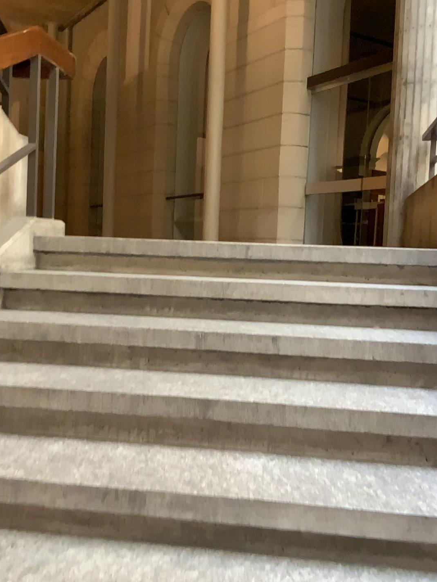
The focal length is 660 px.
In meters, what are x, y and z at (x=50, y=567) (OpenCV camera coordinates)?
(-0.38, 0.62, 1.48)

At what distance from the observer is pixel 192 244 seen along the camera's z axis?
114 inches

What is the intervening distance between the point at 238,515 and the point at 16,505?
1.86 feet

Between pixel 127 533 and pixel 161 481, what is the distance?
15 centimetres

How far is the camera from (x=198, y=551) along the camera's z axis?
158cm

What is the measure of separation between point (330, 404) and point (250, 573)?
56 cm

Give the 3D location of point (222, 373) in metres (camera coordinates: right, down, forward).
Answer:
(0.01, 0.27, 2.14)

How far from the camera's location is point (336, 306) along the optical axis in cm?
247

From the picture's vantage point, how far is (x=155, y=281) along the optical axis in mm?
2568

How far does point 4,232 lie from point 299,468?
1.79 meters

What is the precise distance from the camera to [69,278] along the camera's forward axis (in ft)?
8.62

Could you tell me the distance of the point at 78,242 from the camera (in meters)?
2.90

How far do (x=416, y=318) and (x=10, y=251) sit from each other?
5.32ft

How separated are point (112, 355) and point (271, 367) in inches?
21.7

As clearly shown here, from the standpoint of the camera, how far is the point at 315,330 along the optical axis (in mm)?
2260

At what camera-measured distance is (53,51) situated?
10.2 ft

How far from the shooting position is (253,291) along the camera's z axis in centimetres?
254

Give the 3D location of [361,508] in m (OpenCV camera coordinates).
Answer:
(0.33, 0.50, 1.52)
